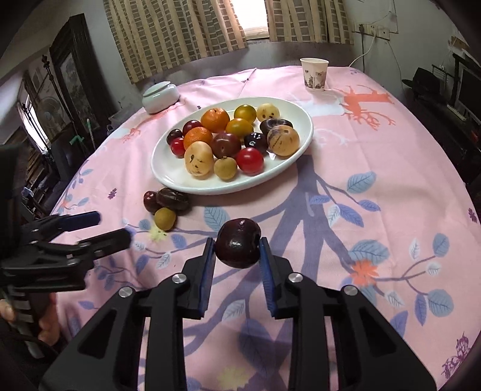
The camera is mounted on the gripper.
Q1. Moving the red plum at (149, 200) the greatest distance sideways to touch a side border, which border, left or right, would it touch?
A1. Right

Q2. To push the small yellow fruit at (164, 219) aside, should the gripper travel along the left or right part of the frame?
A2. Left

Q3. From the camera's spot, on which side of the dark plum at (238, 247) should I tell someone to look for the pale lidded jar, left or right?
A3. Left

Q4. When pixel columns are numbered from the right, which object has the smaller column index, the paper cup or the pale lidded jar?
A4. The paper cup

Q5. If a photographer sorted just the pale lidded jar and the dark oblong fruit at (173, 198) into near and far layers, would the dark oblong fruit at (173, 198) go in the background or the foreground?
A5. The foreground

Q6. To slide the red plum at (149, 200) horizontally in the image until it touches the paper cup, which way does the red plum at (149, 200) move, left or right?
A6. Right

